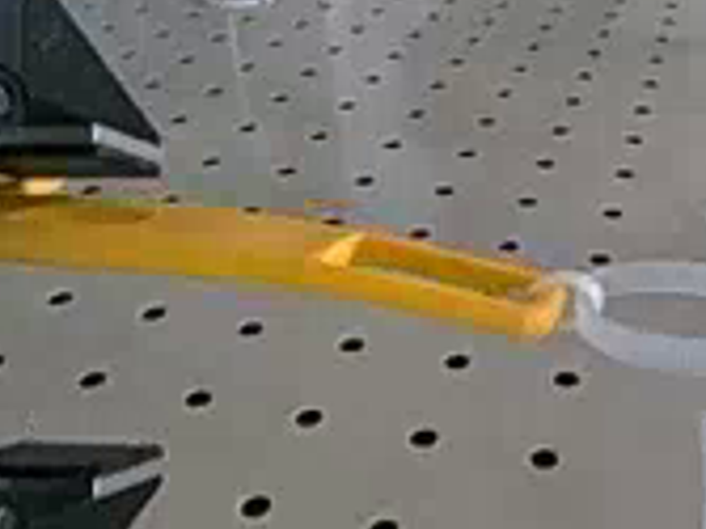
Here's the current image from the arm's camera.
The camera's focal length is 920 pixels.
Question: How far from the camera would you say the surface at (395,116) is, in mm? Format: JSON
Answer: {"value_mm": 371}

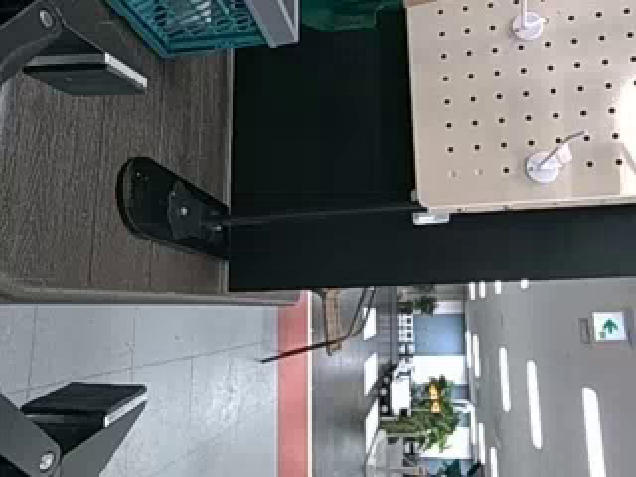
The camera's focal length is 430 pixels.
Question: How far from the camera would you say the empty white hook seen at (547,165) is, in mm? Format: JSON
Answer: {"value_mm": 443}

